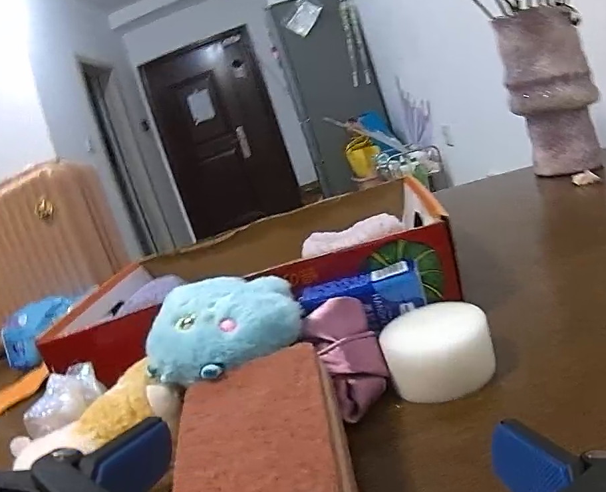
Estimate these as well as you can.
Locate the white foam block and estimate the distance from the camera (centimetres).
(439, 352), 23.2 cm
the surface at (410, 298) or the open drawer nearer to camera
This photo doesn't show any open drawer.
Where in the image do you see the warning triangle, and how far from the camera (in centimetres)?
This photo doesn't show any warning triangle.
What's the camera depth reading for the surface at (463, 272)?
39.8 cm
